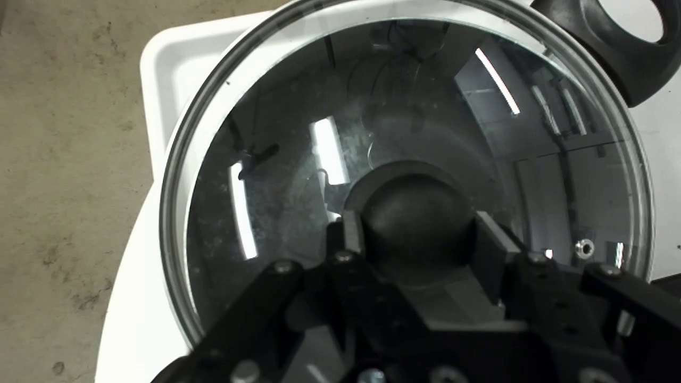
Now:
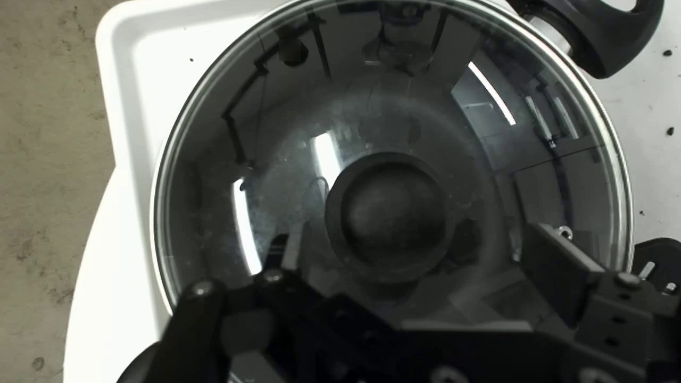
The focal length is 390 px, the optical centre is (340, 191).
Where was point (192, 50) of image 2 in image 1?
hidden
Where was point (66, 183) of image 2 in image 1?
[93, 191]
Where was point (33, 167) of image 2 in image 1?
[62, 175]
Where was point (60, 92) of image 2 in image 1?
[91, 103]
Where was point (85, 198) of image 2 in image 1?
[110, 206]
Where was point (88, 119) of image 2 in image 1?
[117, 130]
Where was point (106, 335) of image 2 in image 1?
[136, 349]
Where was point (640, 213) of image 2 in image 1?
[676, 245]
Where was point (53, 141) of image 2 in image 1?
[82, 151]
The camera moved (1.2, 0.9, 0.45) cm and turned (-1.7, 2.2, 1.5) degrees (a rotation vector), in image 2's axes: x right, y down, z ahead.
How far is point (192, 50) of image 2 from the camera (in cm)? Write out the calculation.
Match in image 1: hidden, so can't triangulate
Depth by eye ≈ 31.9 cm
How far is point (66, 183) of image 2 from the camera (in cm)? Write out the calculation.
Match in image 1: (93, 191)
Lens distortion: small
Without the rotation = (93, 191) rotated by (1.7, -2.2, -1.5) degrees = (71, 186)
Shift in x = 71 - 66 = 5 px, too small to triangulate
Depth by eye ≈ 104.1 cm
